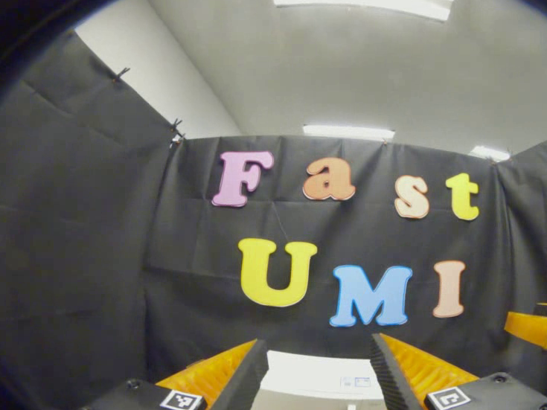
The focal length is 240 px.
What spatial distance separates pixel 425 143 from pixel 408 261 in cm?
257.7

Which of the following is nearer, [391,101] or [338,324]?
[338,324]

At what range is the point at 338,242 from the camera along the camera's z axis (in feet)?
3.288

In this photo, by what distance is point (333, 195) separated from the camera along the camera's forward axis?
108.0 centimetres

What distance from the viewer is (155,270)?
1040mm

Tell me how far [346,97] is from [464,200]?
1.945m

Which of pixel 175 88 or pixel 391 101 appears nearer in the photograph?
pixel 175 88

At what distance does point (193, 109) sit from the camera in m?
2.250

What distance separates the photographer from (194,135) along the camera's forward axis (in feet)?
7.638

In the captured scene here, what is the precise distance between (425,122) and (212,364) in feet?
10.161

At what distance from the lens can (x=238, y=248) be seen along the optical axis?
41.51 inches

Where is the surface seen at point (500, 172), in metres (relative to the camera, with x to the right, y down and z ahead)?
(1.258, -0.279, 0.880)

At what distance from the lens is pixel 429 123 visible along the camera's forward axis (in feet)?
7.411

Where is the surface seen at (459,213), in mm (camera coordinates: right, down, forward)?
(923, 21, 927)

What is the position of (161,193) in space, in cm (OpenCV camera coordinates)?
(-62.1, -9.0, 120.9)

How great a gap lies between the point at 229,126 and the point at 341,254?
2.638 meters

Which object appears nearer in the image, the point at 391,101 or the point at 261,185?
the point at 261,185

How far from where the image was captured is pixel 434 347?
0.718m

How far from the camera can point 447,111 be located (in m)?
1.950

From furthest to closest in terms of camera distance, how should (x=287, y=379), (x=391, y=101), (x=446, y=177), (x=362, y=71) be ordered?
(x=391, y=101)
(x=362, y=71)
(x=446, y=177)
(x=287, y=379)

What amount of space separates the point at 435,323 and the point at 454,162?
0.987 m

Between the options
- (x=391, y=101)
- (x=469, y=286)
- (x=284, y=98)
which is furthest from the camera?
(x=284, y=98)

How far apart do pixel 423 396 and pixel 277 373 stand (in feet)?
2.397
